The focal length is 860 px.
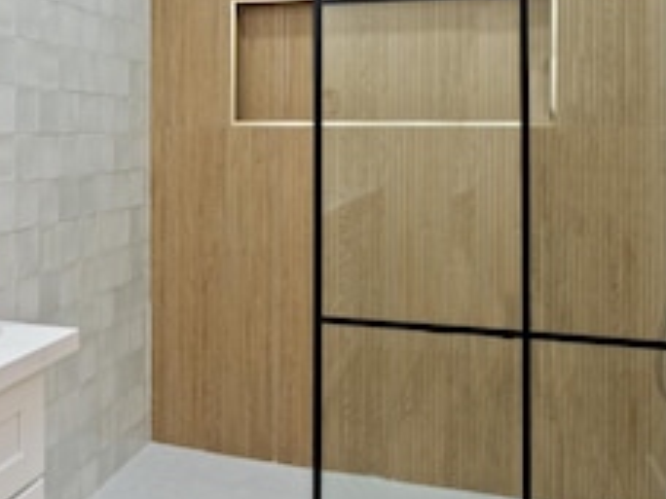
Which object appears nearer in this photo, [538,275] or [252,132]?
[538,275]

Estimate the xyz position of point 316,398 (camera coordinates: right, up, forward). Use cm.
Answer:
(-6, -36, 224)

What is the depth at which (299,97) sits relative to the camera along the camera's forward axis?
3047 millimetres

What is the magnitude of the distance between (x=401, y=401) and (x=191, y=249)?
1224mm

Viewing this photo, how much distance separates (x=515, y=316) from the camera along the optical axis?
84.0 inches

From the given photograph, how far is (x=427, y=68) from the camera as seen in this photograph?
6.82 feet

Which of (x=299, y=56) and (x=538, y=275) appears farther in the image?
(x=299, y=56)

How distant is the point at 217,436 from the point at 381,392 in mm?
1187

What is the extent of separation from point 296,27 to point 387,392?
142 cm

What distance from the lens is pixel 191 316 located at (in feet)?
10.6

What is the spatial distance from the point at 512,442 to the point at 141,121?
166cm

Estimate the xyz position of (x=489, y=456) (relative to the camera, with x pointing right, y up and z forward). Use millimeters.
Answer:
(334, -466, 2206)

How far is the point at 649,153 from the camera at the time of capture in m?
2.08

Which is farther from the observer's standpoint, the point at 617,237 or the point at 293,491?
the point at 293,491

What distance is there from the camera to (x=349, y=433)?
7.43 ft

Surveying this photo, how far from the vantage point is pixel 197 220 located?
3168mm

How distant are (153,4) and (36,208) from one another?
1.10 m

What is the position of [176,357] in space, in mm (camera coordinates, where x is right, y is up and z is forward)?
(-595, -397, 3243)

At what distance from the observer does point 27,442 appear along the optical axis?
120 cm

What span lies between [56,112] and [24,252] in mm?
438

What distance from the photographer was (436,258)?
2.17m
